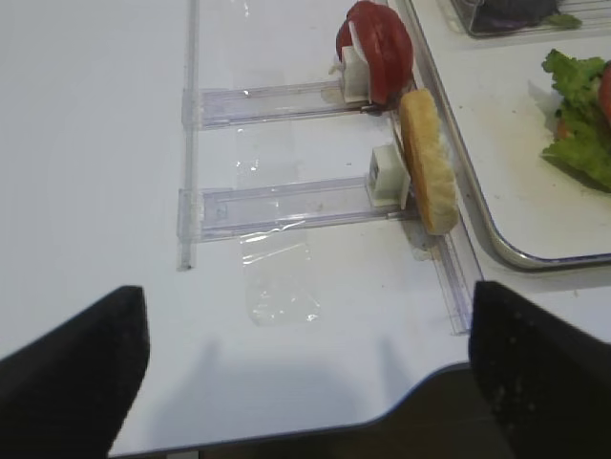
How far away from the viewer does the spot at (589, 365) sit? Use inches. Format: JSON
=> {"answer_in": 3.0}
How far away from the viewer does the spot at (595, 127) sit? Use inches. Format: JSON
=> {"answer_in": 12.6}
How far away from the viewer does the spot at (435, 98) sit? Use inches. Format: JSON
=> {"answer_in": 15.0}
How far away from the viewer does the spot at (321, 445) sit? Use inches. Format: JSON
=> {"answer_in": 10.4}
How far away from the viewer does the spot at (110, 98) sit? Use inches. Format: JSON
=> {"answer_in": 15.4}
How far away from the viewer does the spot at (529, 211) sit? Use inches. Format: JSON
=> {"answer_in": 12.6}
